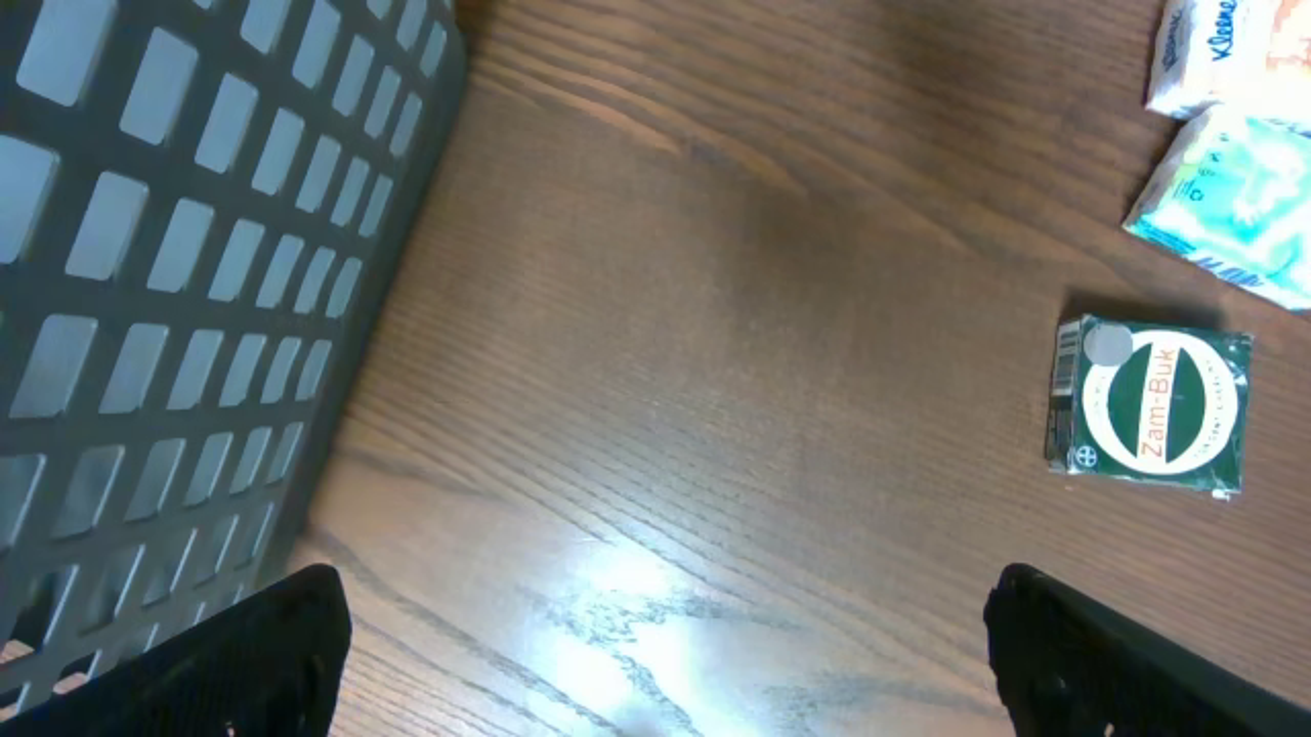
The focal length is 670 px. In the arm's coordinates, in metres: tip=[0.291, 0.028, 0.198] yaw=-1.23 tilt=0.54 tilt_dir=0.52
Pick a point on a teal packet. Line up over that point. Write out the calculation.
Teal packet: at (1221, 207)
Going straight down, the gripper lands at: (705, 480)
Error right in the picture ≈ 0.199 m
Error up in the picture ≈ 0.111 m
Picture right, in the arm's axes = (cos(yaw), sin(yaw)) = (cos(-1.23), sin(-1.23)) = (0.334, -0.942)
Picture up, in the arm's axes = (-sin(yaw), cos(yaw)) = (0.942, 0.334)
Move = error right × picture right + error up × picture up = 0.199 × (0.334, -0.942) + 0.111 × (0.942, 0.334) = (0.171, -0.150) m
New position = tip + move = (0.291, 0.028) + (0.171, -0.150) = (0.462, -0.122) m
Distance to move = √(0.171² + (-0.150)²) = 0.227 m
Lined up already (within 0.02 m)? 0.227 ≥ 0.02, so no
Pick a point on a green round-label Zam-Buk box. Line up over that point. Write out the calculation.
Green round-label Zam-Buk box: at (1150, 379)
Going straight down, the gripper lands at: (705, 480)
Error right in the picture ≈ 0.174 m
Error up in the picture ≈ 0.044 m
Picture right, in the arm's axes = (cos(yaw), sin(yaw)) = (cos(-1.23), sin(-1.23)) = (0.334, -0.942)
Picture up, in the arm's axes = (-sin(yaw), cos(yaw)) = (0.942, 0.334)
Move = error right × picture right + error up × picture up = 0.174 × (0.334, -0.942) + 0.044 × (0.942, 0.334) = (0.100, -0.149) m
New position = tip + move = (0.291, 0.028) + (0.100, -0.149) = (0.391, -0.121) m
Distance to move = √(0.100² + (-0.149)²) = 0.179 m
Lined up already (within 0.02 m)? 0.179 ≥ 0.02, so no
